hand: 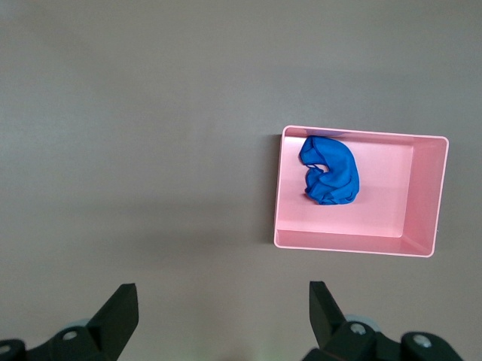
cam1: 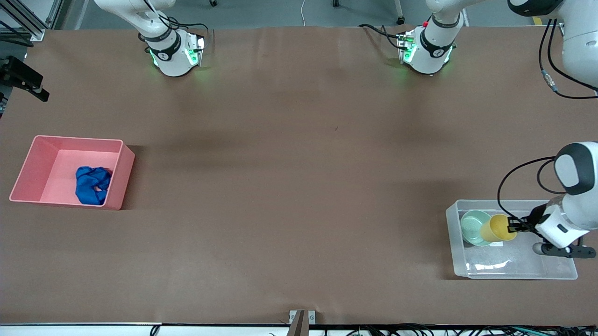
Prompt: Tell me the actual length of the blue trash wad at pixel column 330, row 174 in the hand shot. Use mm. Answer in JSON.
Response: {"value_mm": 149}

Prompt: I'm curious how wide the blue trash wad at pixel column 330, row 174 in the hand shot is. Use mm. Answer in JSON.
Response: {"value_mm": 107}

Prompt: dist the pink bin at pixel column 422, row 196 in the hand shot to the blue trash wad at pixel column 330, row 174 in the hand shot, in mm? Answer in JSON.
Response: {"value_mm": 201}

